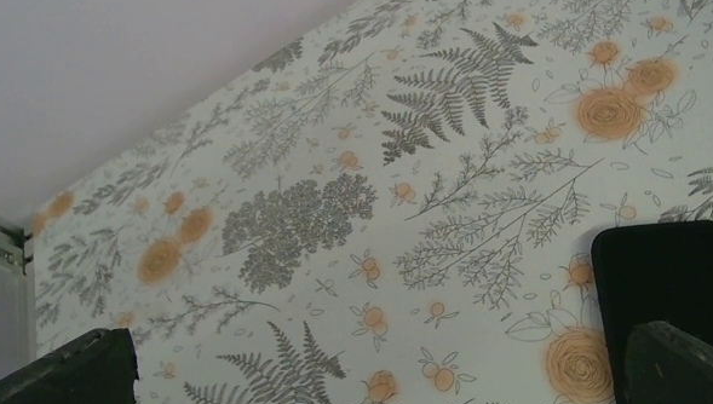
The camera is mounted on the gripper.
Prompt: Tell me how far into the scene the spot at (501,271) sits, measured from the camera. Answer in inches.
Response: The depth is 13.0 inches.

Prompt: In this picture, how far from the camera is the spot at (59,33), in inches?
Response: 16.9 inches.

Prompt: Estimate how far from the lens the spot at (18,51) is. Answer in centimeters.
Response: Depth: 42.5 centimeters.

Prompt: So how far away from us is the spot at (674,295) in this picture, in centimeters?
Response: Roughly 27.8 centimeters from the viewpoint.

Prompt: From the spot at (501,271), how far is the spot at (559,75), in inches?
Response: The distance is about 6.3 inches.

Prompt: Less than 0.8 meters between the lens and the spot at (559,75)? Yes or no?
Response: Yes.

